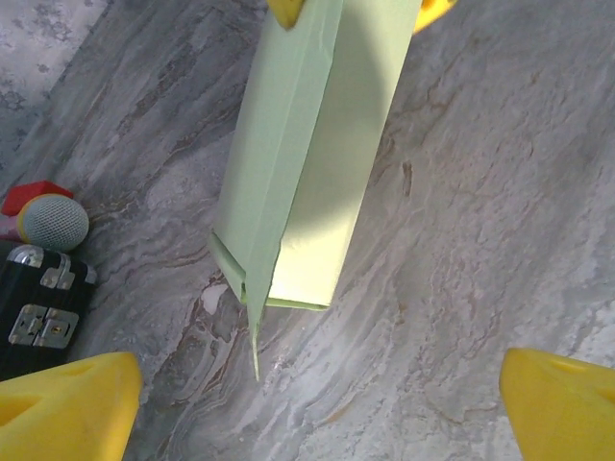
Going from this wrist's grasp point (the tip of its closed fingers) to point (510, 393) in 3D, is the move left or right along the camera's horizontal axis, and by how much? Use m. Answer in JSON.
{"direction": "right", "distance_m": 0.046}

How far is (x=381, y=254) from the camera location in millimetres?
216

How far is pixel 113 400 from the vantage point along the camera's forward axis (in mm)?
84

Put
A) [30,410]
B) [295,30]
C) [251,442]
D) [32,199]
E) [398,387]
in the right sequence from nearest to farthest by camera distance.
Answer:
[30,410]
[295,30]
[398,387]
[251,442]
[32,199]

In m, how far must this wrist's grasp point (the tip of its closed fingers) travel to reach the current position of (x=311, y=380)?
0.122

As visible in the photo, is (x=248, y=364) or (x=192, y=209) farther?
(x=192, y=209)

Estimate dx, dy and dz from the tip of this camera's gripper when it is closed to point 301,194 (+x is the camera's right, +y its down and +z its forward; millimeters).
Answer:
(-5, -49, 52)

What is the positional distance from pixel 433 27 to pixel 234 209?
194 millimetres

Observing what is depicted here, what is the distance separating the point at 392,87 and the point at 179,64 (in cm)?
31.4

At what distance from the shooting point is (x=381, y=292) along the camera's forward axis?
8.17 inches

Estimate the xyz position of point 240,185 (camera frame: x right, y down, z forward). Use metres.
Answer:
(-0.036, -0.023, 0.190)

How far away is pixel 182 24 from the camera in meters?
0.418

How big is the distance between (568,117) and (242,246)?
183mm

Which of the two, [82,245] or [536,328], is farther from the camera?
[82,245]

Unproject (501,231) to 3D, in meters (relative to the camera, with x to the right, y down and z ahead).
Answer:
(0.097, 0.000, 0.192)

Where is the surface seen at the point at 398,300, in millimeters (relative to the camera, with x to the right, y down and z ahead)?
(46, 37, 202)

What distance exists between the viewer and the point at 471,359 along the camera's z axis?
17.7 centimetres

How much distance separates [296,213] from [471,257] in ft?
0.336

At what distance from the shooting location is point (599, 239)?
172 millimetres

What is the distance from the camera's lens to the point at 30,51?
49.3 centimetres

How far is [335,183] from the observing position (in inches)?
5.92

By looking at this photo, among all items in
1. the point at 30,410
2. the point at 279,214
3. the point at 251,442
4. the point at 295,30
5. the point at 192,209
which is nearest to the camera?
the point at 30,410

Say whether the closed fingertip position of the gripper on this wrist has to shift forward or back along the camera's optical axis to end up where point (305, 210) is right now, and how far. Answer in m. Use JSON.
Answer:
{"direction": "forward", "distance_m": 0.054}

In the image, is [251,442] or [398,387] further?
[251,442]

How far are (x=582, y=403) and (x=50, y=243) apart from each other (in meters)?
0.359

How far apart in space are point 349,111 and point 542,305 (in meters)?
0.125

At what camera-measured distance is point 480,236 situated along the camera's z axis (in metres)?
0.195
